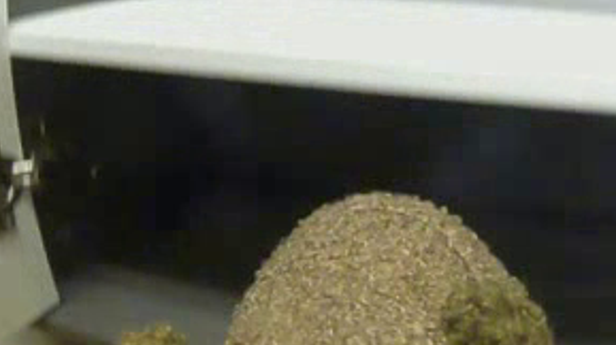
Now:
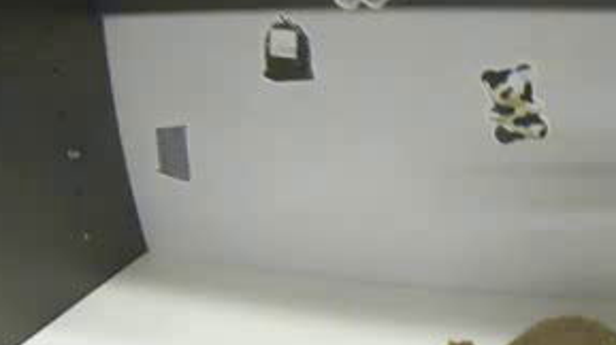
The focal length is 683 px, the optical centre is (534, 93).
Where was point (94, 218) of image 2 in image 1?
out of view
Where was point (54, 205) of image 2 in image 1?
out of view
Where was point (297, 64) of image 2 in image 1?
out of view
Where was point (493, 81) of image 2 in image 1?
out of view
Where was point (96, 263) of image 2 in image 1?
out of view
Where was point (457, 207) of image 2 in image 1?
out of view
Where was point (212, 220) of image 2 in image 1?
out of view
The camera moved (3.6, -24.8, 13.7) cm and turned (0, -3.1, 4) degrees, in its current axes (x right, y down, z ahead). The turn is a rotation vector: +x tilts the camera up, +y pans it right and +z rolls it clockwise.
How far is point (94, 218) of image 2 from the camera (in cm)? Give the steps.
In image 1: out of view, so can't triangulate
Estimated depth ≈ 43.1 cm
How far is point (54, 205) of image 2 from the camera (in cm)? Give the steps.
In image 1: out of view, so can't triangulate
Estimated depth ≈ 38.6 cm
